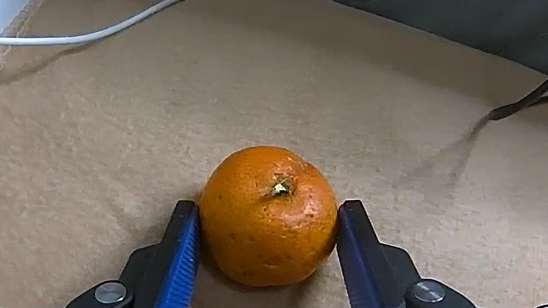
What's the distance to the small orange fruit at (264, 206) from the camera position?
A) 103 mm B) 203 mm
A
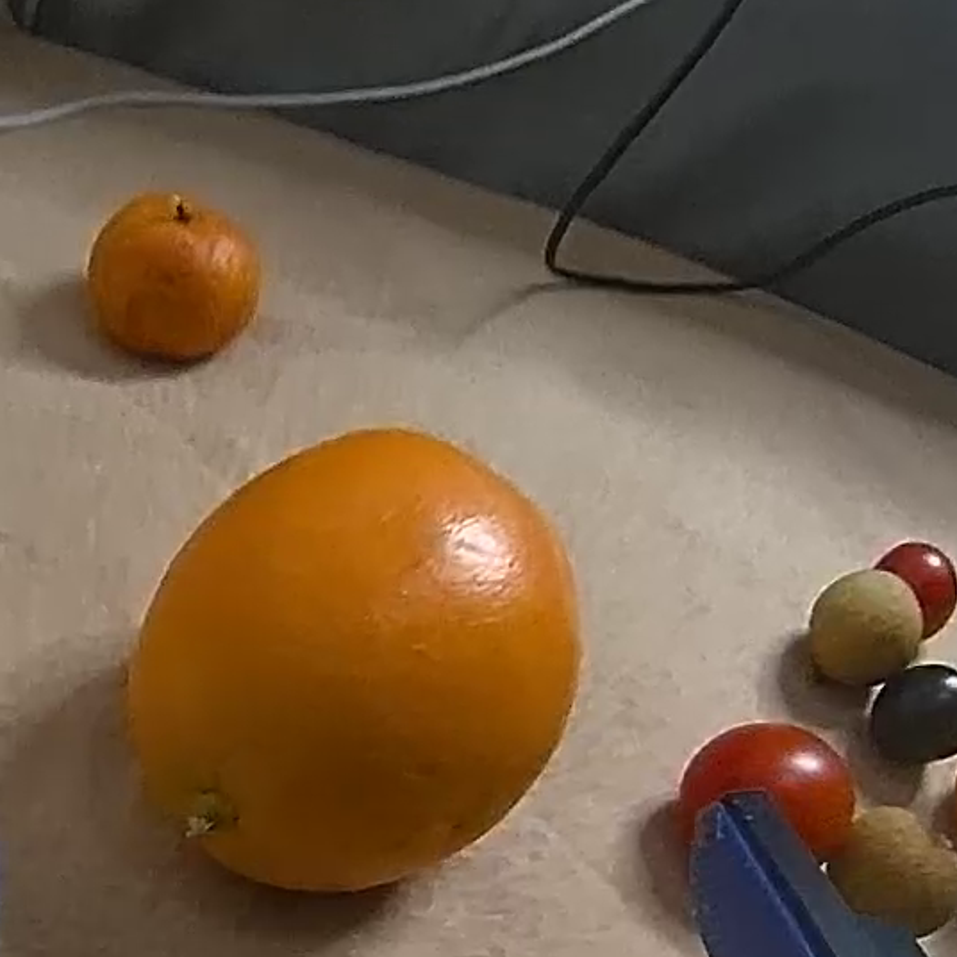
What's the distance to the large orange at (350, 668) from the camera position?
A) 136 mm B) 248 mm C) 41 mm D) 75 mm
A
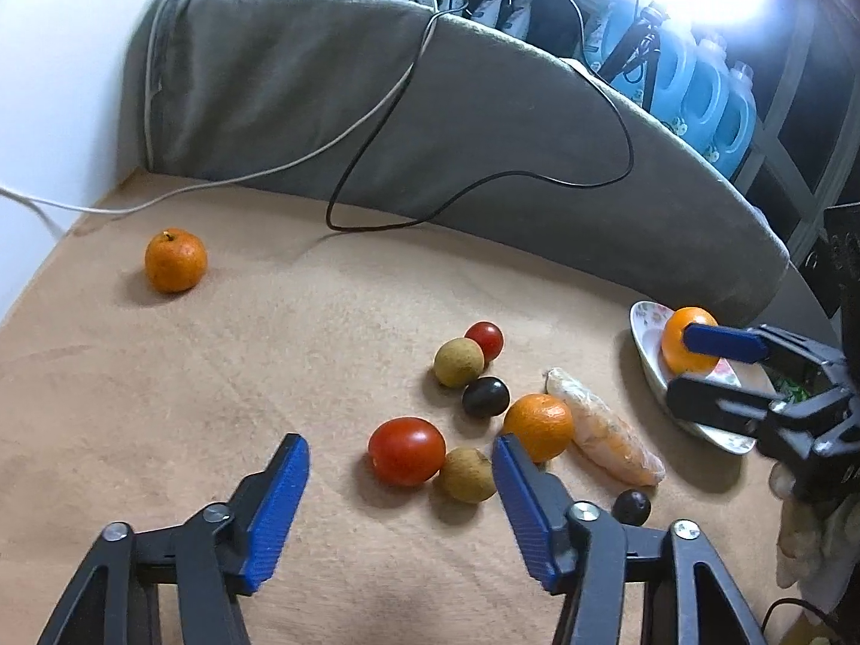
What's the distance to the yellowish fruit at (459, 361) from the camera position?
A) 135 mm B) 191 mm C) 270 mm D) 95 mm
B
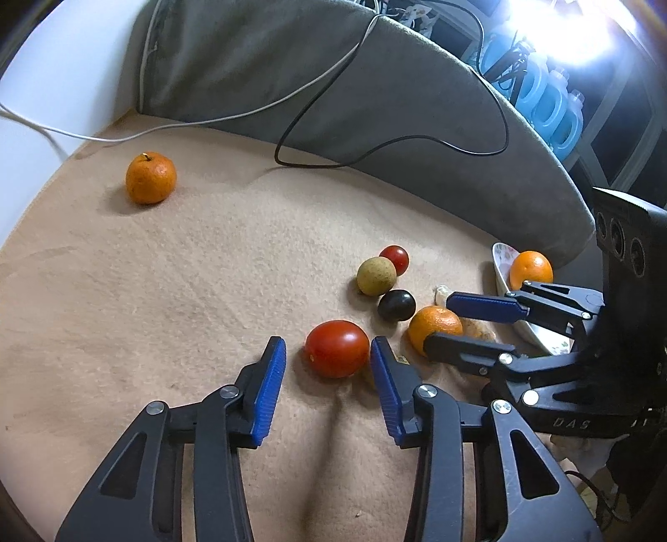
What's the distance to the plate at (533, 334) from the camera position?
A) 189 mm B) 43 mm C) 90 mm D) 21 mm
A
